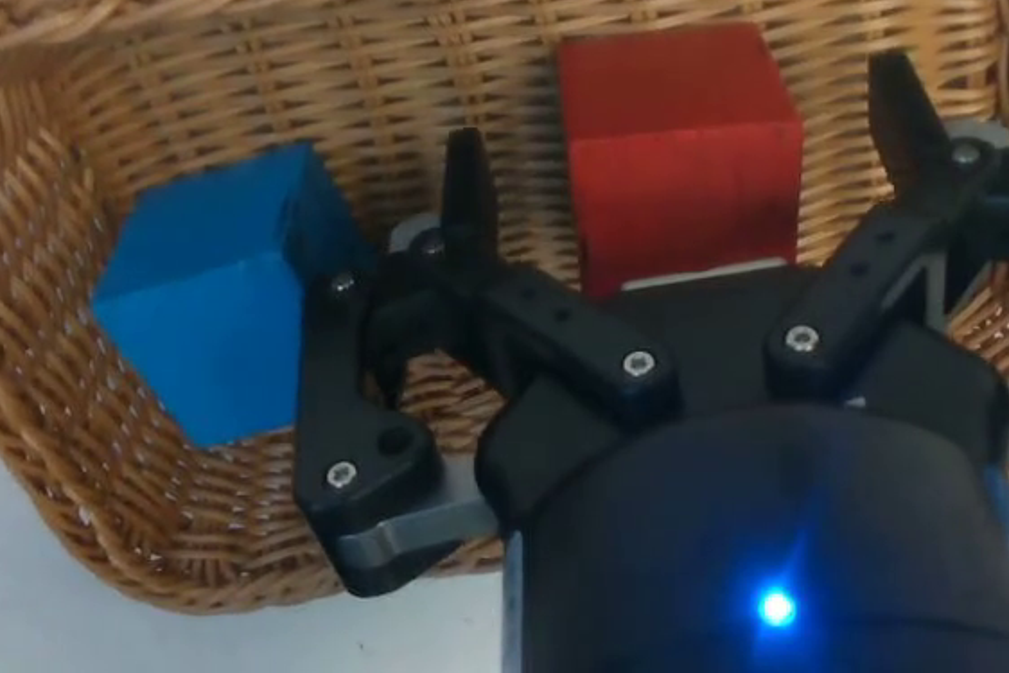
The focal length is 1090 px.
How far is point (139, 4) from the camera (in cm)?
21.1
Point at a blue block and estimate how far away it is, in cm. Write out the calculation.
Pixel: (219, 250)
Opposite edges: (122, 355), (360, 237)
Span in pixels = sqrt((360 - 122)**2 + (355 - 237)**2) = 266 px
Physical span ~ 6.7 cm
Distance = focal length * physical span / span in pixels = 1090 * 6.7 / 266 = 27.5 cm
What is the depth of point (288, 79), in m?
0.276
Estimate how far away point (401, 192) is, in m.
0.296
